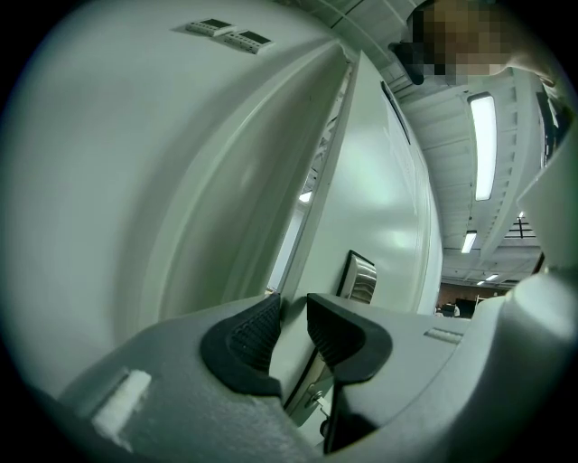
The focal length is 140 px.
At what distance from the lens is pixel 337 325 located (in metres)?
0.068

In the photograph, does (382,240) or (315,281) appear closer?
(315,281)

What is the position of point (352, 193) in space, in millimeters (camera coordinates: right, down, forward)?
(68, -40, 137)

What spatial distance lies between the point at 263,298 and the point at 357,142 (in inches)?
7.88

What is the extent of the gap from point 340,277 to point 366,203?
9.2cm

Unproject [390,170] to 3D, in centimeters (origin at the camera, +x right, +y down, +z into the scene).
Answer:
(19.1, -11.2, 21.2)

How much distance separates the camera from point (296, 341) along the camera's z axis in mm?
111

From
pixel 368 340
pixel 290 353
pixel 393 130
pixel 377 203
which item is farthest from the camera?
pixel 393 130

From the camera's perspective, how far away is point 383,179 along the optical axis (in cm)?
18.4

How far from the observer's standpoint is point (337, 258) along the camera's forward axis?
12.6cm

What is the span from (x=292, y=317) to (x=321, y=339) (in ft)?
0.108

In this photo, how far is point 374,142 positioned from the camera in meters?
0.174

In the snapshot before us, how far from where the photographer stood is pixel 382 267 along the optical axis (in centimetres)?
18.6

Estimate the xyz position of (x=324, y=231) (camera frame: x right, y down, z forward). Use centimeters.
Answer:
(3.1, 0.2, 11.8)

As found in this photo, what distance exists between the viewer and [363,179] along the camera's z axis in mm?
148

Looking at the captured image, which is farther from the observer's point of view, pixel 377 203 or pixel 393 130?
pixel 393 130

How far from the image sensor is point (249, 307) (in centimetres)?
7.8

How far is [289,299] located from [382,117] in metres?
0.392

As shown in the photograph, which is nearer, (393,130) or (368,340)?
(368,340)

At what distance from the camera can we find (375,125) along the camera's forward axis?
0.604 ft

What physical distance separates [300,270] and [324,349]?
62mm

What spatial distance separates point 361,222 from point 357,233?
0.016m

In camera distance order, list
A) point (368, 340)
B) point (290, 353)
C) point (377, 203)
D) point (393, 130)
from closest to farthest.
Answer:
point (368, 340)
point (290, 353)
point (377, 203)
point (393, 130)
